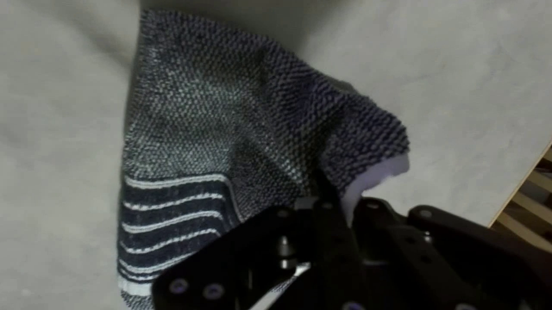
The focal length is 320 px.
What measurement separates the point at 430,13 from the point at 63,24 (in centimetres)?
26.1

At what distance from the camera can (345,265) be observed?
0.282 feet

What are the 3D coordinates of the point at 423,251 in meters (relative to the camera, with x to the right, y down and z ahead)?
(0.043, 0.028, 0.092)

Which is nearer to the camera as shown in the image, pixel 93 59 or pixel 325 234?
pixel 325 234

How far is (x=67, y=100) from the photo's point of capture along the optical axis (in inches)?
8.14

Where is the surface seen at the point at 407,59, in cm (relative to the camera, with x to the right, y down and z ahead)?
(11.1, -8.3, 26.9)

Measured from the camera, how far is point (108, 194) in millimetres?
251

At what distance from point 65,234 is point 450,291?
0.929 feet

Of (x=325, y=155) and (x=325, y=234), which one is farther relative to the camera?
(x=325, y=155)

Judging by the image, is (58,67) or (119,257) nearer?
(58,67)

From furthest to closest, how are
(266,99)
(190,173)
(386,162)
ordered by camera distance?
(190,173)
(266,99)
(386,162)

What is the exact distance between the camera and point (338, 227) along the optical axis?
10.6 cm

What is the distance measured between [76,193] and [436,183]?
13.84 inches

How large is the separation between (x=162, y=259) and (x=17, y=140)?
0.138 metres

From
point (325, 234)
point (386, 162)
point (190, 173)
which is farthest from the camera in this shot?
point (190, 173)

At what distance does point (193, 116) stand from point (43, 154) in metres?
0.108

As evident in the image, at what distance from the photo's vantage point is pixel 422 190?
35.6 cm

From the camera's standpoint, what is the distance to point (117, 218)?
0.872 feet

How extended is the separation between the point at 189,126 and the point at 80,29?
0.088 metres

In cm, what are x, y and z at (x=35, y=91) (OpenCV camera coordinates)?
(-15.2, -4.1, 19.9)

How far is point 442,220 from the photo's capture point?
4.55 inches

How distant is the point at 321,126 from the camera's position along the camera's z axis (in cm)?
15.7

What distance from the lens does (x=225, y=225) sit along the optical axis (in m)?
0.278
